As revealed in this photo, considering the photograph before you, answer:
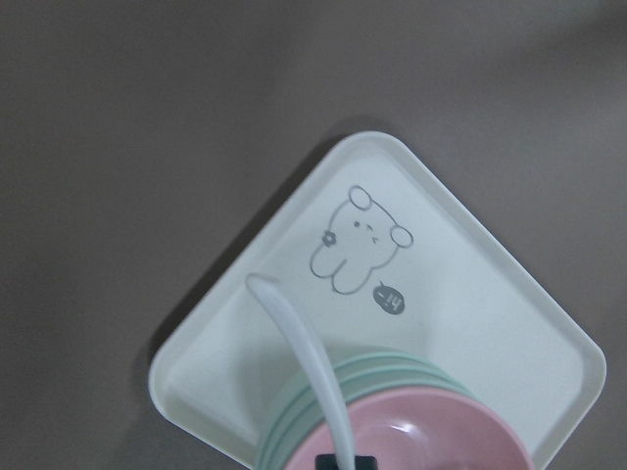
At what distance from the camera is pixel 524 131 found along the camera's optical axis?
32.7 centimetres

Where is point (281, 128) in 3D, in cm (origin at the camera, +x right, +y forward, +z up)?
(-2.0, 27.5, 6.6)

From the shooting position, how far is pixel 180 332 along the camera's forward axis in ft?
0.882

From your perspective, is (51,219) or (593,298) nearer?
(51,219)

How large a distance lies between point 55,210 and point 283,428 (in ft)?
0.552

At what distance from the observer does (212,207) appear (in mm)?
270

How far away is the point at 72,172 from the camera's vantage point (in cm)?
24.6

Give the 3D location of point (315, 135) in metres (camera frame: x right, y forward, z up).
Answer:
(0.001, 0.282, 0.063)

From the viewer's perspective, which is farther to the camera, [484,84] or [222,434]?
[484,84]

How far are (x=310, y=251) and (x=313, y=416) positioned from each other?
10.6 centimetres

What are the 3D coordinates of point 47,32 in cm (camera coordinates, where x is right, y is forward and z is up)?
(-13.7, 23.4, 10.6)

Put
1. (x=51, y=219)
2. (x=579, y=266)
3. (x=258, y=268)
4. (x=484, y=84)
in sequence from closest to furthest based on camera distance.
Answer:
(x=51, y=219) → (x=258, y=268) → (x=484, y=84) → (x=579, y=266)

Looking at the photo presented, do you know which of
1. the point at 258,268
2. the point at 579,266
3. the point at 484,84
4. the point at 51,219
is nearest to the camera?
the point at 51,219

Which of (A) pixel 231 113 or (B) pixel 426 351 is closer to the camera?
(A) pixel 231 113

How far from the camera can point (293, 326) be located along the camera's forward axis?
0.480ft

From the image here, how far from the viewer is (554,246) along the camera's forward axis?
350 millimetres

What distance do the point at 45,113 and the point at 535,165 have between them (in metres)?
0.318

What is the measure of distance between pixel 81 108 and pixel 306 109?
125 millimetres

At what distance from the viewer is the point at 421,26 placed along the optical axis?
292mm

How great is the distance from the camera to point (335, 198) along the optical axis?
0.290 metres

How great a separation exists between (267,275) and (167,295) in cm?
6.1

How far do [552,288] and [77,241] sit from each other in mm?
335

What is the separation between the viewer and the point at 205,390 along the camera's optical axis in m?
0.284
